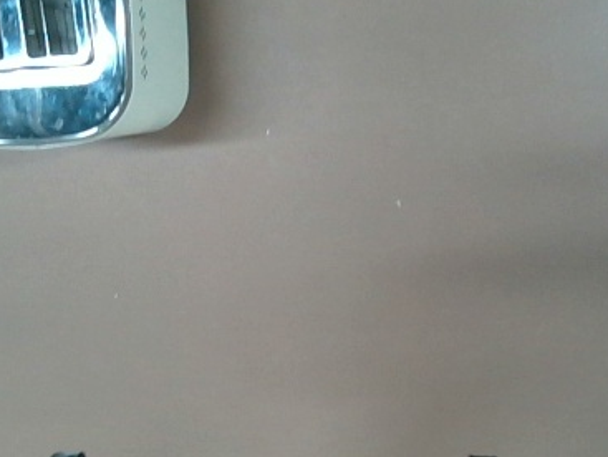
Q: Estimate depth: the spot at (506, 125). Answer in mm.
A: Approx. 590mm
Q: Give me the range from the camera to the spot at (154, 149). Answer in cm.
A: Approx. 62.3cm
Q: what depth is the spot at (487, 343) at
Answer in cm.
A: Approx. 63.2cm
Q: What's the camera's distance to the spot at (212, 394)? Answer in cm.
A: Approx. 66.8cm
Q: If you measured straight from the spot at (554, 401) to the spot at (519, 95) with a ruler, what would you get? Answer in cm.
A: Approx. 30.7cm
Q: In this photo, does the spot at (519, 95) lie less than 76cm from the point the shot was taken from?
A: Yes
